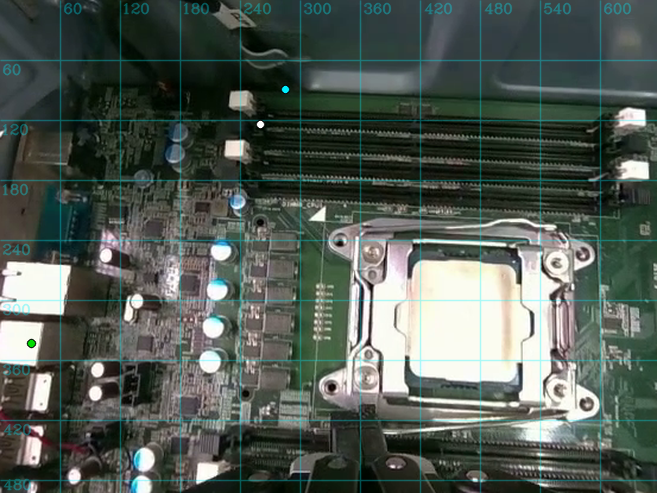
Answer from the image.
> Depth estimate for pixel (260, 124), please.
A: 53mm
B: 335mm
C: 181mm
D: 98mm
C
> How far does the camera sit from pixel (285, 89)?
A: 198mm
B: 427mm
A
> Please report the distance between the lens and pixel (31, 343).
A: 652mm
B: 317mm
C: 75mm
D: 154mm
D
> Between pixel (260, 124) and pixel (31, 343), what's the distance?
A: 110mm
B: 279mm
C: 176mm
A
